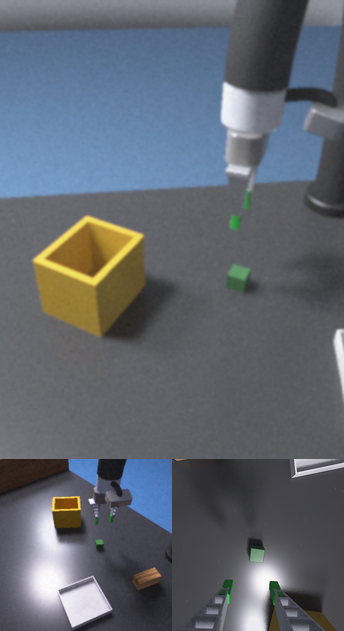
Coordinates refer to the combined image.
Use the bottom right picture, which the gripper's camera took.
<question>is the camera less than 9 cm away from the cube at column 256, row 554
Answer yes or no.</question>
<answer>No.</answer>
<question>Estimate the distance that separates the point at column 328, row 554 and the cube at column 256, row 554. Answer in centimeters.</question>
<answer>Around 13.9 cm.</answer>
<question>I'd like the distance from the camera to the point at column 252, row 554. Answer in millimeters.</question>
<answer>Around 208 mm.</answer>
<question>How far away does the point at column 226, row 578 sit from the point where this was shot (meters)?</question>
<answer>Around 0.239 m.</answer>
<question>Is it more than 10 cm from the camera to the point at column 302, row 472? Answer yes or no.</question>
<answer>Yes.</answer>
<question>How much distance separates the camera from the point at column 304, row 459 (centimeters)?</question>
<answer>Around 20.4 cm.</answer>
